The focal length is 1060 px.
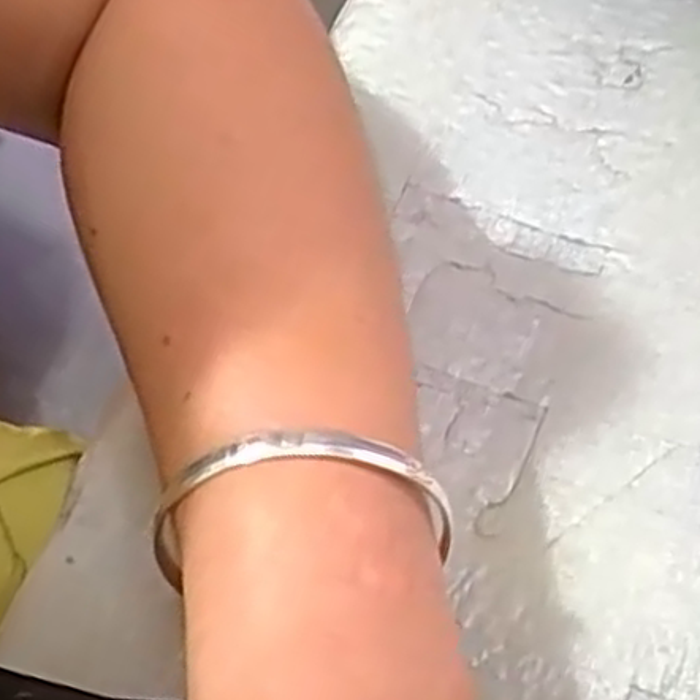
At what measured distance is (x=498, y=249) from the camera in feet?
0.958

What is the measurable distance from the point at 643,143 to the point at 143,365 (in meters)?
0.163

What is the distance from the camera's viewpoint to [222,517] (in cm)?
18.5

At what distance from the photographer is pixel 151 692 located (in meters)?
0.226

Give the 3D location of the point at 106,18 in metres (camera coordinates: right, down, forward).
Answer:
(-0.049, -0.067, 0.228)

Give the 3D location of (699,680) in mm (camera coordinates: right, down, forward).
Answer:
(78, 74, 225)

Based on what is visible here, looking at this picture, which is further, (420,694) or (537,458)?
(537,458)

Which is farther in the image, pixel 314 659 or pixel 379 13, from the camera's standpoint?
pixel 379 13

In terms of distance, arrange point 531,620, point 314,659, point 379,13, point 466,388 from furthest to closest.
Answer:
point 379,13, point 466,388, point 531,620, point 314,659

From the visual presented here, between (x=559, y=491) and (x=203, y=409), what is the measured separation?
0.098 m

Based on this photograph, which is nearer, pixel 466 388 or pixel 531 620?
pixel 531 620

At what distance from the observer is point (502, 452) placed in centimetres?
26.1

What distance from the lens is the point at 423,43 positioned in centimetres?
32.8

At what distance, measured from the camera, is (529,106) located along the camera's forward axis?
310mm

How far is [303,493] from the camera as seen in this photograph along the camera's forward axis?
0.182 m

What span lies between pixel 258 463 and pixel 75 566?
0.095 meters

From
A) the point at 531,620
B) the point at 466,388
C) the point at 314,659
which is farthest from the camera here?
the point at 466,388

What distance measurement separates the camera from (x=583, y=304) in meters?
0.278

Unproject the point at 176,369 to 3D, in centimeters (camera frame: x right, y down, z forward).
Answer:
(-3.2, 0.4, 20.2)

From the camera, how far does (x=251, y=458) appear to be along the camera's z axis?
187mm

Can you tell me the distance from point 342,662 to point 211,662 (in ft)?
0.078

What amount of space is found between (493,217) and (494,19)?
0.072 meters

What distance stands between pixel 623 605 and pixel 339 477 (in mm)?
89
